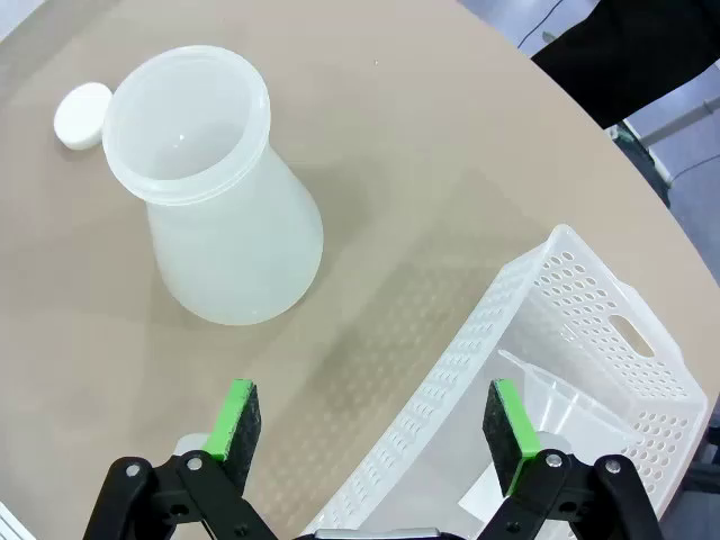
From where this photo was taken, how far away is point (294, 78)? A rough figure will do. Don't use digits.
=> Eleven inches
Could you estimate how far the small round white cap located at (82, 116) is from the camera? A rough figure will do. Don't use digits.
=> Nine inches
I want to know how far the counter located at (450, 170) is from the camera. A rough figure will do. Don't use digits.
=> Eleven inches
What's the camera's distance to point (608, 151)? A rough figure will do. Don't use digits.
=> Thirteen inches
